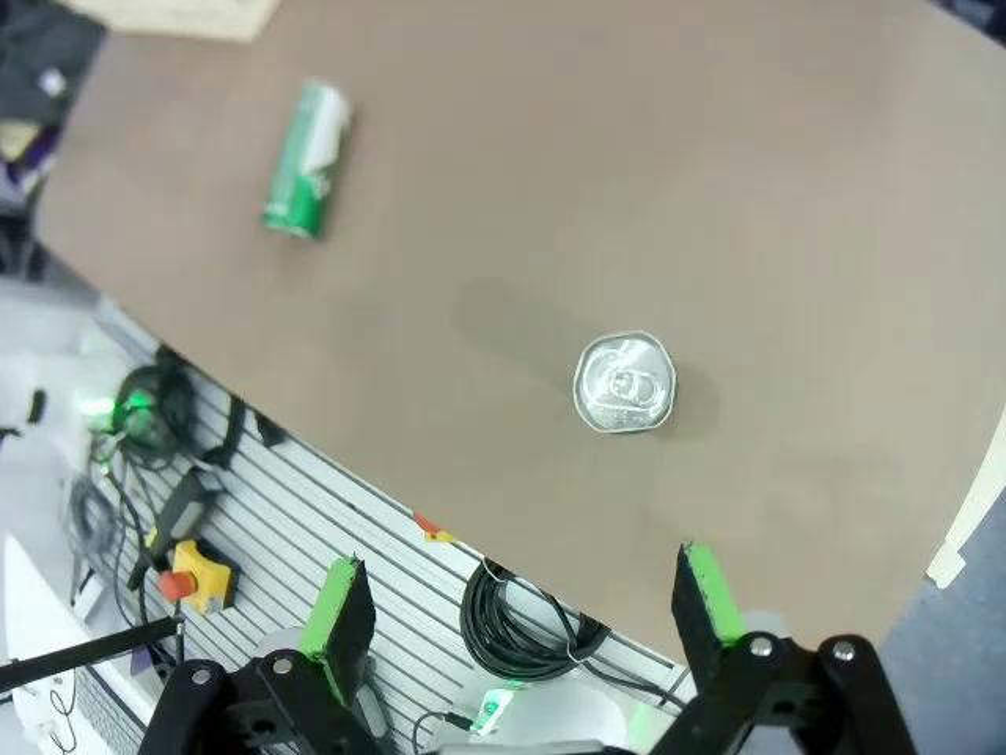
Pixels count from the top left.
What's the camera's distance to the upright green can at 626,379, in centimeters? Approximately 26 cm.
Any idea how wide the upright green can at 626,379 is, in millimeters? Close to 49 mm.
